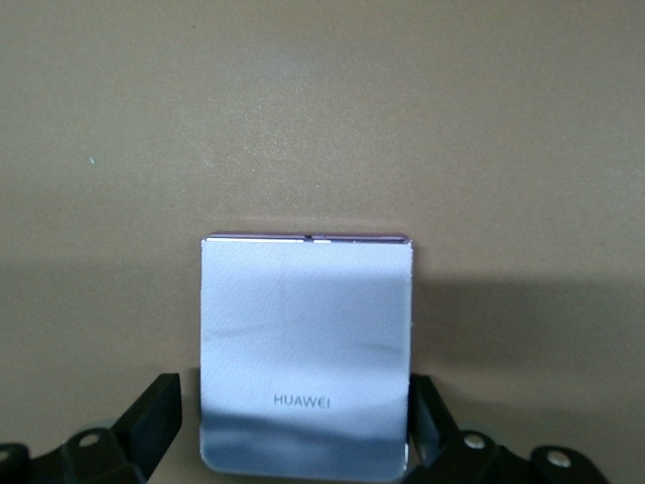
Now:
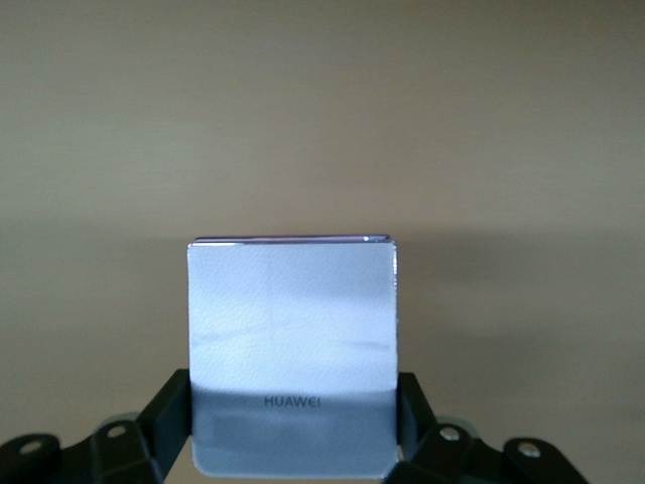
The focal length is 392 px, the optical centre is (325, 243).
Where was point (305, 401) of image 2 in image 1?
moved
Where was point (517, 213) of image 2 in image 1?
out of view
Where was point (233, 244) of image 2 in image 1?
moved
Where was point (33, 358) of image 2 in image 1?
[493, 148]
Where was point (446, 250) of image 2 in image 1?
out of view
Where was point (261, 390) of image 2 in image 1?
moved
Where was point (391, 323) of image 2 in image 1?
moved
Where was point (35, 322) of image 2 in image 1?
[502, 87]
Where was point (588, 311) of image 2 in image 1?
out of view
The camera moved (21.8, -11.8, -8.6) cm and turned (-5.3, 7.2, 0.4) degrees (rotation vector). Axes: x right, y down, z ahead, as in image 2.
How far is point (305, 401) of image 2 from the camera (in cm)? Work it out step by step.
In image 1: it moved, so can't triangulate
Depth by eye ≈ 13.4 cm
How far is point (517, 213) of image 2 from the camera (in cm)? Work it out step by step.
In image 1: out of view, so can't triangulate
Depth by eye ≈ 22.1 cm
